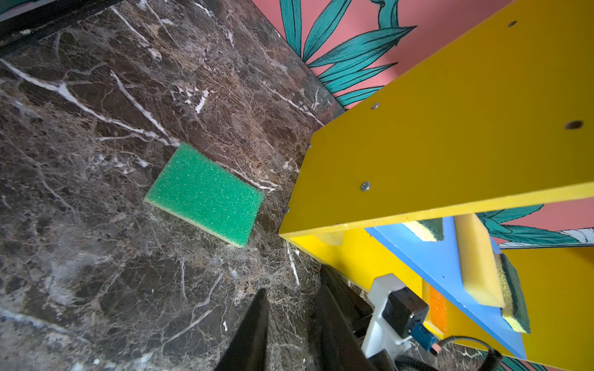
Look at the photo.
Moving your eyes downward from the top of the picture, which do you hit first: the yellow sponge at column 475, row 250 or the green sponge at column 196, row 191? the green sponge
Sweeping your eyes across this photo in one direction, from which side, right or left, should you start so that the yellow sponge at column 475, row 250 is seen before the green sponge at column 196, row 191? right
With y measured upward from the image's bottom edge, is the y of the green sponge at column 196, row 191 greater than the y of the yellow sponge at column 475, row 250? yes
Moving the green sponge at column 196, row 191 away from the photo's centre by pushing: which side is the pusher on, right or left? right
